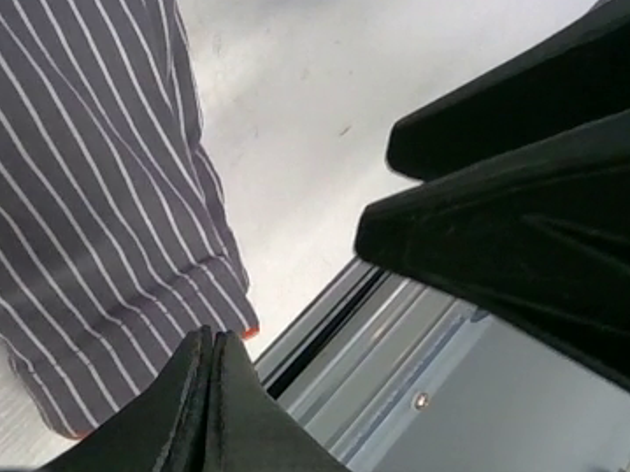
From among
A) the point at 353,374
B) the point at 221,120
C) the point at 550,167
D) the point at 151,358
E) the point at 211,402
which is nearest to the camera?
the point at 211,402

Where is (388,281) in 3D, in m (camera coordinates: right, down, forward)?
(0.035, 0.023, 0.345)

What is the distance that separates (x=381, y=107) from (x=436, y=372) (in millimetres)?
169

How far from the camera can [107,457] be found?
0.077m

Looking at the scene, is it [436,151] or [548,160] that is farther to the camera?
[436,151]

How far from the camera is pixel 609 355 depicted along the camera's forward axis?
139 millimetres

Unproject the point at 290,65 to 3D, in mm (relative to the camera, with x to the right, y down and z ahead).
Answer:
(-9, -59, 244)

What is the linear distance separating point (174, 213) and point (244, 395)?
11.6 centimetres

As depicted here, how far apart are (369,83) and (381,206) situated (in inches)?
5.65

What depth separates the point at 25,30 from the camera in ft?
0.555

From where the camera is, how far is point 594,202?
126 mm

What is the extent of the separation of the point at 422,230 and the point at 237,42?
0.114 metres

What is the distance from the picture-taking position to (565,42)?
15.5 centimetres

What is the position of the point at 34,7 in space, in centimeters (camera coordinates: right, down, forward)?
(-7.1, -5.8, 17.0)

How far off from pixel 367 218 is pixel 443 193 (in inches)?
0.66

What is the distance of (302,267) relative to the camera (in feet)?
0.920

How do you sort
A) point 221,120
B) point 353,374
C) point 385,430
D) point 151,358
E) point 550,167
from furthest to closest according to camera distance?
point 385,430 > point 353,374 > point 221,120 > point 151,358 > point 550,167

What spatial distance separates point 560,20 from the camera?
37.6 cm

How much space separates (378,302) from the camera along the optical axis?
34.0 cm

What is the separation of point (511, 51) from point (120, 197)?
0.756ft

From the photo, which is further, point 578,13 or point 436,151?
point 578,13

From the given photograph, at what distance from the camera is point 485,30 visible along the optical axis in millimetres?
327

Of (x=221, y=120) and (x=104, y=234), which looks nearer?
(x=104, y=234)
